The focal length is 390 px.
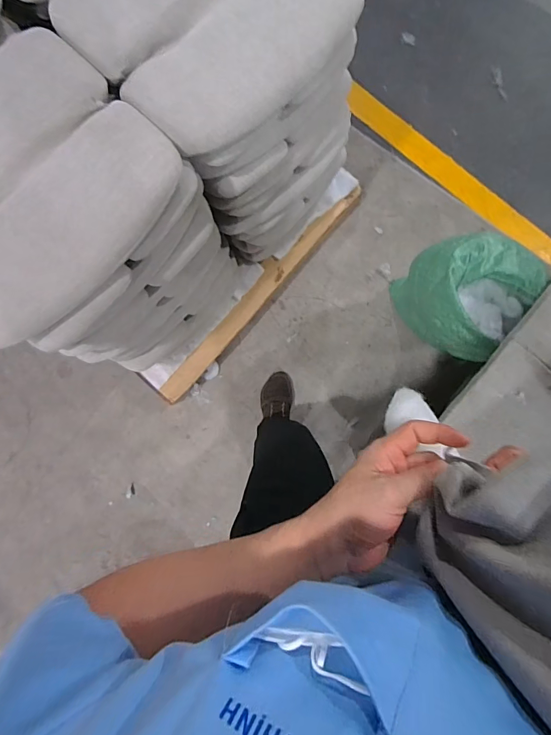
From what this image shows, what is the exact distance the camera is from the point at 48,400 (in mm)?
1411

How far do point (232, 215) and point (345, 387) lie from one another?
727 mm

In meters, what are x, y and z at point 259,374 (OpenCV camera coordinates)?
(-0.054, 0.013, 1.382)

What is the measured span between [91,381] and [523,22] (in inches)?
80.57

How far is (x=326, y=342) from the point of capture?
139.5 cm

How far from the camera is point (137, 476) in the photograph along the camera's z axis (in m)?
1.365

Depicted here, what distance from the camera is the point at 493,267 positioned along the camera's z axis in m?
0.752

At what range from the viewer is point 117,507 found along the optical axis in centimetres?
134.8

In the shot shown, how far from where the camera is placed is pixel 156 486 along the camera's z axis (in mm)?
1356

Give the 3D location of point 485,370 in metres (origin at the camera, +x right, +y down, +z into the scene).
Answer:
(0.325, 0.000, 0.612)

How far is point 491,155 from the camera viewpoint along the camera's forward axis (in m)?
1.485

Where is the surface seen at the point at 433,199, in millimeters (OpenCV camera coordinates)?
(588, -630, 1403)

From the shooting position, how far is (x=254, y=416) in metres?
1.357

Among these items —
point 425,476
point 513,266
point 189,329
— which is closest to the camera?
point 425,476

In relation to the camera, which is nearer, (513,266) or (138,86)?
(138,86)

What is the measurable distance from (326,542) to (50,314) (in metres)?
0.541

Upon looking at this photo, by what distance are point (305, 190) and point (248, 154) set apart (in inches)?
13.02

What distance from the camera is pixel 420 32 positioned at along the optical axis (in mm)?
1415

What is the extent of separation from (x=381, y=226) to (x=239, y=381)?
0.772 metres

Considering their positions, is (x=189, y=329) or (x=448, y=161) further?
(x=448, y=161)

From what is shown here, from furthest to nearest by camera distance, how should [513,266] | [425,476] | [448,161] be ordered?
[448,161] → [513,266] → [425,476]

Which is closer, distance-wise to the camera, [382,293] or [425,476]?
[425,476]

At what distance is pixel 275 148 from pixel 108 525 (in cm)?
123.3
